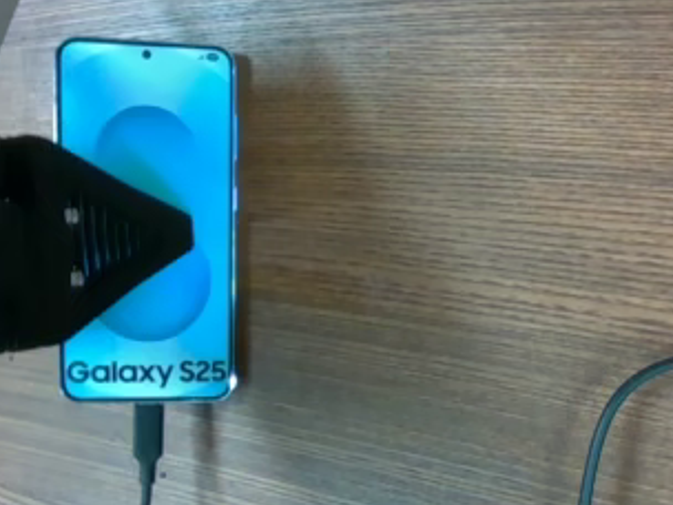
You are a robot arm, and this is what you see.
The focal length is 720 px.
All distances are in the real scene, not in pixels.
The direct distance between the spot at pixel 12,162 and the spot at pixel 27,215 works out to 1.7 cm.
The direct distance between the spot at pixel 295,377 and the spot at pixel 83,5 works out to 19.9 cm.
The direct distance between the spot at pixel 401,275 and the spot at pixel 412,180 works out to 3.6 cm.
